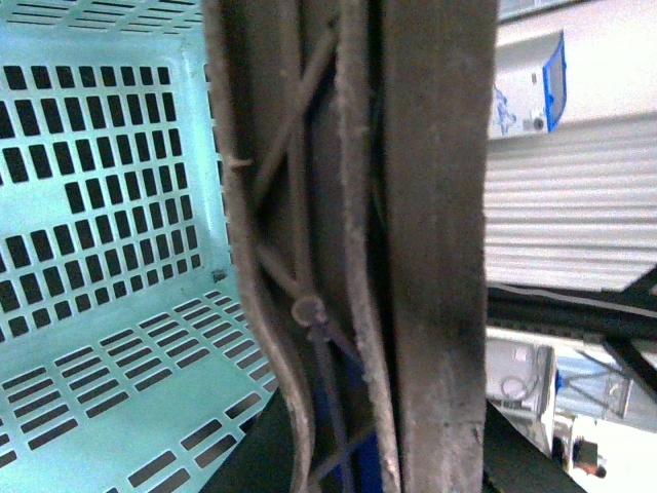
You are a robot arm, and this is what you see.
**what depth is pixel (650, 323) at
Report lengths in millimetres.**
666 millimetres.

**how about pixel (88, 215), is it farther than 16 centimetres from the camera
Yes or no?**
No.

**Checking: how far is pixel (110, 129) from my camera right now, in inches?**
4.6 inches.

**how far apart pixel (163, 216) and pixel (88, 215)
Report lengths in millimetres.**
23 millimetres.

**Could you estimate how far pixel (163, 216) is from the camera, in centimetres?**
13.5 centimetres.

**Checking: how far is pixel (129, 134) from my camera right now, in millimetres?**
121 millimetres.

